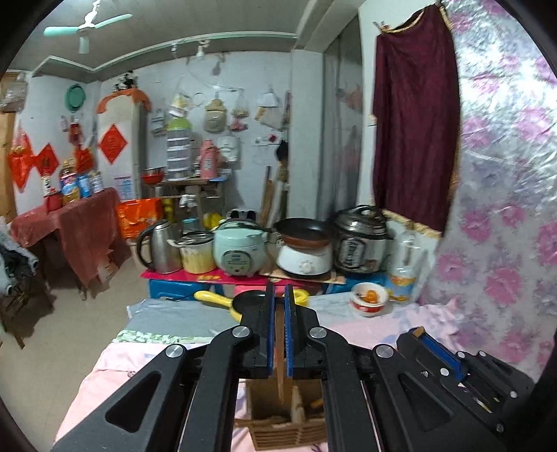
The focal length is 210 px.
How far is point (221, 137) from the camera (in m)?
2.013
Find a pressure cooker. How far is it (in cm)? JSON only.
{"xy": [362, 240], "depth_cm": 80.0}
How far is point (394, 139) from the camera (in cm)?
79.7
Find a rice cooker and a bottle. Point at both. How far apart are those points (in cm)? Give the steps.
Rice cooker: pixel (240, 250), depth ≈ 79.1 cm
Bottle: pixel (404, 275), depth ≈ 61.8 cm
Offset in the image plane ≈ 56.5 cm
Depth offset = 79.1 - 61.8 = 17.3 cm
Total distance = √(offset in the image plane² + depth offset²) = √(56.5² + 17.3²) = 59.1 cm
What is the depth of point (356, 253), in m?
0.813
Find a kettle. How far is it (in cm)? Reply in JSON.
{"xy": [160, 247], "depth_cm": 81.6}
